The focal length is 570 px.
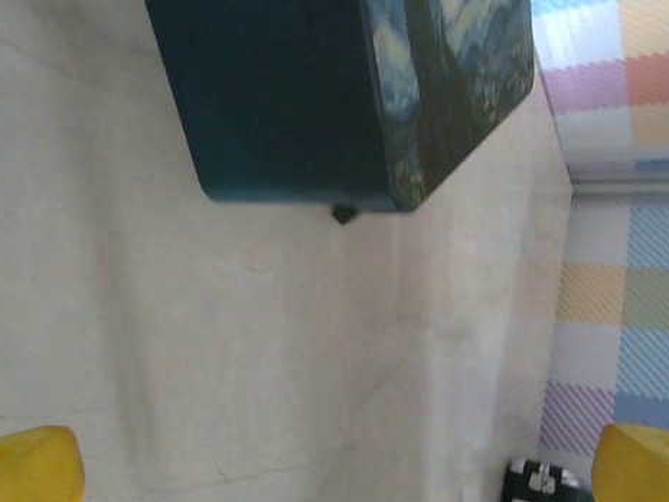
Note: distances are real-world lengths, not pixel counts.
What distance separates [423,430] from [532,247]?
1.027 ft

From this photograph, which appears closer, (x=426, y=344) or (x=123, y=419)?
(x=123, y=419)

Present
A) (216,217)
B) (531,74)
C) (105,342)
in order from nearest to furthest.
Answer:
1. (105,342)
2. (216,217)
3. (531,74)

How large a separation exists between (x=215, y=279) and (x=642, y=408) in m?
0.689

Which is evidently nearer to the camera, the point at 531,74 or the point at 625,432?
the point at 625,432

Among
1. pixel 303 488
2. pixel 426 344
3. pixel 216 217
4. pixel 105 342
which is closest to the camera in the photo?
pixel 105 342

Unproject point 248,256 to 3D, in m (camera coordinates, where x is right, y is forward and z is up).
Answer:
(-0.033, 0.218, -0.002)

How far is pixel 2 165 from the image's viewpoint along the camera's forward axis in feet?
0.451

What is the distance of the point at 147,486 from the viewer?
0.181 metres

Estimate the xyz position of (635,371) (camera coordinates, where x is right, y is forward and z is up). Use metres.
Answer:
(0.388, 0.729, -0.155)

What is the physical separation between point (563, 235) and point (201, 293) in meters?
0.668

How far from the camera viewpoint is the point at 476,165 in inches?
17.51

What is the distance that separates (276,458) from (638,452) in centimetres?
18.1

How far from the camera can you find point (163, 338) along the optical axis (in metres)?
0.184

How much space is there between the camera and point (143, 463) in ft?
0.588

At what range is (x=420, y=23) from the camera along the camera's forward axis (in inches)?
6.40

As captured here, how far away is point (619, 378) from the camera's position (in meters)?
0.735

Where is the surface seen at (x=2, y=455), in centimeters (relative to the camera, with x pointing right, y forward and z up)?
(-4.7, 7.9, -2.9)

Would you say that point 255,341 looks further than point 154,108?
Yes

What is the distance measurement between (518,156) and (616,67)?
0.607 ft

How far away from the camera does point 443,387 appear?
0.404 metres

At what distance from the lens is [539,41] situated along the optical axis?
60.9 cm
